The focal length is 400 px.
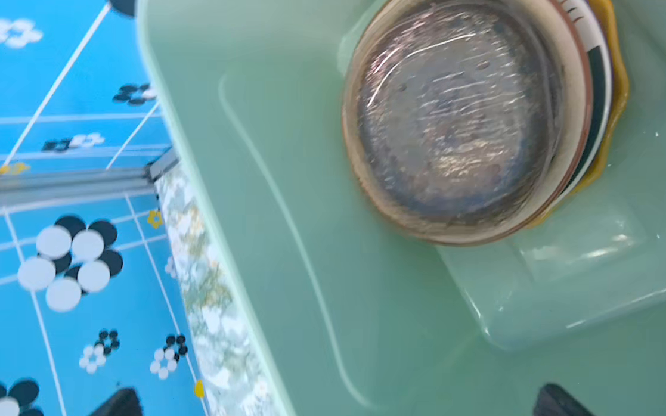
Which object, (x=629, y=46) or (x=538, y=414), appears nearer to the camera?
(x=538, y=414)

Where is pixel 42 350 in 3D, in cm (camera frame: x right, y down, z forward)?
(-42.6, 19.3, 60.2)

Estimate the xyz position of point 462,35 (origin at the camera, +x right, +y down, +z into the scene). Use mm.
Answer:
(91, -114, 273)

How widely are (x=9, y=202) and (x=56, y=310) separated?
0.555 feet

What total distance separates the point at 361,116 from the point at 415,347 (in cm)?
17.1

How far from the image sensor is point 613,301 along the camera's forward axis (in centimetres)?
28.2

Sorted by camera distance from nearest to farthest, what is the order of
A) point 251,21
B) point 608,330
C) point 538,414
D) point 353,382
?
1. point 538,414
2. point 353,382
3. point 608,330
4. point 251,21

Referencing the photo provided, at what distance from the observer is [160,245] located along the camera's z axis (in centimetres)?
76.4

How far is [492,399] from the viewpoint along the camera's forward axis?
0.284 metres

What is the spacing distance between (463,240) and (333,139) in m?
0.134

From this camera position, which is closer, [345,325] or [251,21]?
[345,325]

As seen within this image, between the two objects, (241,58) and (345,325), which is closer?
(345,325)

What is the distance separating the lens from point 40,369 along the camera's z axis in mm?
595

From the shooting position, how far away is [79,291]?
652mm

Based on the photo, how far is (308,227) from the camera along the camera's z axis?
0.938ft

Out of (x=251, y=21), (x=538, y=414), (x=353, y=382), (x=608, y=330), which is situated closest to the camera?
(x=538, y=414)

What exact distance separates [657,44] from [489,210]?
0.139 m

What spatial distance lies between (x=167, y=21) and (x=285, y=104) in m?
0.104

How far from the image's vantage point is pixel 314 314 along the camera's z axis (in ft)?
0.842

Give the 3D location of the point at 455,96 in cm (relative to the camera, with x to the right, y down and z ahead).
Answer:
(9.0, -7.7, 28.9)

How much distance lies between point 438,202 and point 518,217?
59 millimetres

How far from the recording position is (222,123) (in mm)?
283

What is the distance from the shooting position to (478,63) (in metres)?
0.273
